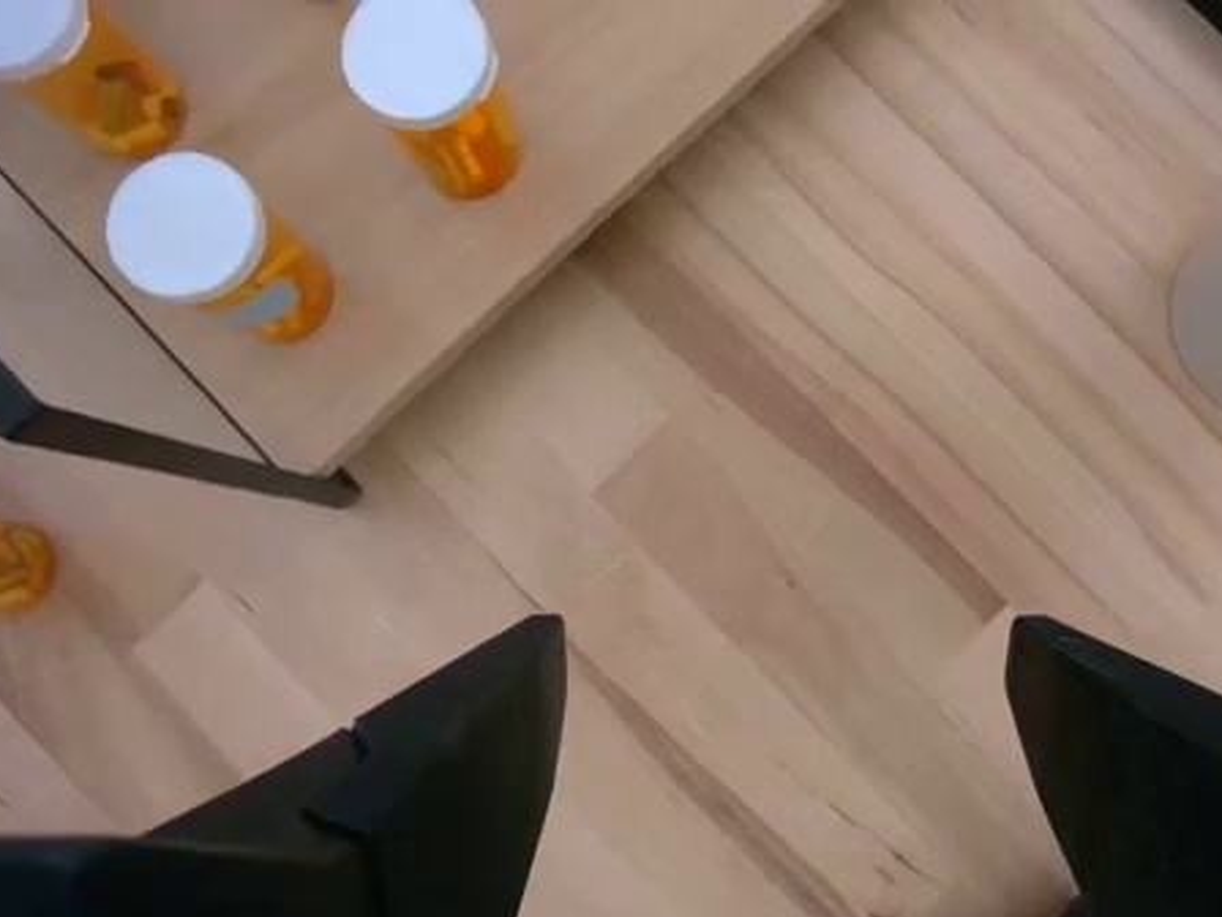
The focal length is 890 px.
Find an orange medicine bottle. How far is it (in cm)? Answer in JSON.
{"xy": [421, 53], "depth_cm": 27.0}
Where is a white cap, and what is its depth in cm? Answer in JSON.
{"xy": [184, 208], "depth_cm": 26.4}
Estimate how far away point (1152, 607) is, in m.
0.368
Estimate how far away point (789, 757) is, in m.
0.360
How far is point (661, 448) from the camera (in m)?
0.371
